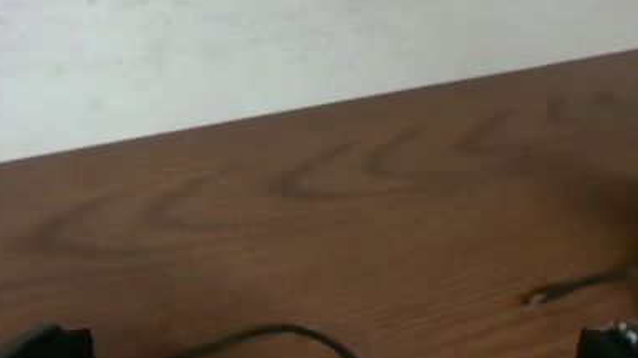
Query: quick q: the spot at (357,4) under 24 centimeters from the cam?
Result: no
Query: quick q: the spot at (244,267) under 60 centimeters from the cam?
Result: yes
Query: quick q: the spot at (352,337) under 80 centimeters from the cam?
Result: yes
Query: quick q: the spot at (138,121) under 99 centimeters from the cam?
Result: yes
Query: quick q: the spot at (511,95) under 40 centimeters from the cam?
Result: no
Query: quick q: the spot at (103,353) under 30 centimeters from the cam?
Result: no
